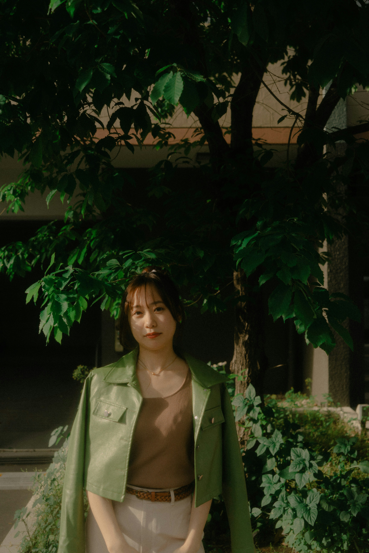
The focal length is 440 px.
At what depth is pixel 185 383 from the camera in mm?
1617

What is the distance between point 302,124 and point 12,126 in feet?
5.57

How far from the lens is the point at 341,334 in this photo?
1.45 meters

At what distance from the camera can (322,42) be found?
1514mm

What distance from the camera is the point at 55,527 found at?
2613 mm

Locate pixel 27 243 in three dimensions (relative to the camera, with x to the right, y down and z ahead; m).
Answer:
(-1.25, -0.27, 3.47)

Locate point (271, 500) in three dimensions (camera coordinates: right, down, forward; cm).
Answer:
(48, 124, 243)

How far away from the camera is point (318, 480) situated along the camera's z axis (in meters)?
2.65

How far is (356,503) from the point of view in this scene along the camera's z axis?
7.64ft

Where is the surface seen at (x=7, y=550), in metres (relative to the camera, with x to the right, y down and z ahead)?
(-1.10, 1.71, 2.72)

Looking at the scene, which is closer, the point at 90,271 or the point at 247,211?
the point at 247,211

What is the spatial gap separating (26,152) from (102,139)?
674mm

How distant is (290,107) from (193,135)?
2276mm

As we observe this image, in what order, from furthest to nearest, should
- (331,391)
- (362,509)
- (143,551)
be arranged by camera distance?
(331,391) > (362,509) > (143,551)

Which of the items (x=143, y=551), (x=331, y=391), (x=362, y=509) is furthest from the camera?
(x=331, y=391)

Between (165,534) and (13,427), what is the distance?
14.1 ft

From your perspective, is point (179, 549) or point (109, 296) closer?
point (179, 549)

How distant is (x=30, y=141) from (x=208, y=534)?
97.4 inches

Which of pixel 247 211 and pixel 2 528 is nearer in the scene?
pixel 247 211

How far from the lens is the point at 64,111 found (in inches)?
82.3

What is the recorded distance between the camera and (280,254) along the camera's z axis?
4.90ft

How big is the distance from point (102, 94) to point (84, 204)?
100 cm

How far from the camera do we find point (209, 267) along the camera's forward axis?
2420 mm
